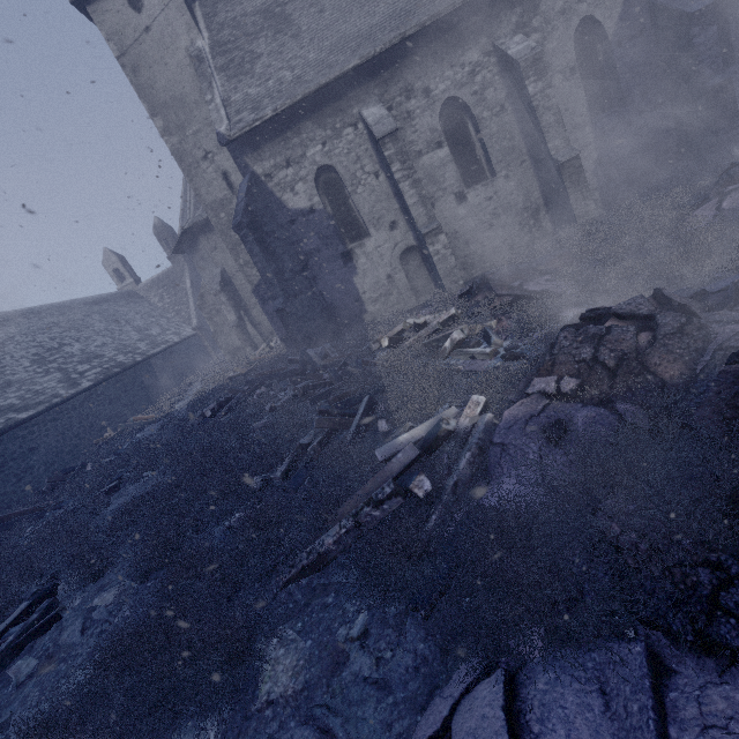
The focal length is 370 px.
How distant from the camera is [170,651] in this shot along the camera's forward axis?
3.24 metres

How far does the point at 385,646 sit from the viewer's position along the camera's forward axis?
8.82ft

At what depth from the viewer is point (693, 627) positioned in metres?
1.80

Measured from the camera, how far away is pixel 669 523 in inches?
84.7

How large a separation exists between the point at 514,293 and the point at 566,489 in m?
5.35

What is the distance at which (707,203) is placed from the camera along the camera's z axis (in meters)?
6.71

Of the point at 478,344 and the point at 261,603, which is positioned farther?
the point at 478,344

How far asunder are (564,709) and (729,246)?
592 cm

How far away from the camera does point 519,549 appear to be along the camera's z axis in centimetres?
253

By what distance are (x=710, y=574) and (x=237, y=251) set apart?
15790mm

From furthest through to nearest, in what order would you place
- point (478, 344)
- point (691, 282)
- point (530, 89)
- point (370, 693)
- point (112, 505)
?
point (530, 89) → point (112, 505) → point (478, 344) → point (691, 282) → point (370, 693)

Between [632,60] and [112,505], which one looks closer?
[112,505]

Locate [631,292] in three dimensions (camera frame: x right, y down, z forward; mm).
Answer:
(3771, -1107, 5328)

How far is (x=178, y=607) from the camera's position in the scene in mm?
3617

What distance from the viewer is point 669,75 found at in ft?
36.0

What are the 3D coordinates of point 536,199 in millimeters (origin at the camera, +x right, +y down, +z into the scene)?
(5475, -5589, 12125)

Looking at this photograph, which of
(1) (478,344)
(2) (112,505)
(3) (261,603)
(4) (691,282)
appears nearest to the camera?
(3) (261,603)

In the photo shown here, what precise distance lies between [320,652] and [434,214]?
10949mm

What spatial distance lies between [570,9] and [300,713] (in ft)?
53.4

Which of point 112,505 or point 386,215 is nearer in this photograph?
point 112,505

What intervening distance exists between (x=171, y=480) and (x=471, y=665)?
6.85 meters

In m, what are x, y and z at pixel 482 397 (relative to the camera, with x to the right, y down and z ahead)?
(1.30, 0.33, 4.26)

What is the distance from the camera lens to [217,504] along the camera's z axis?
5.34 m
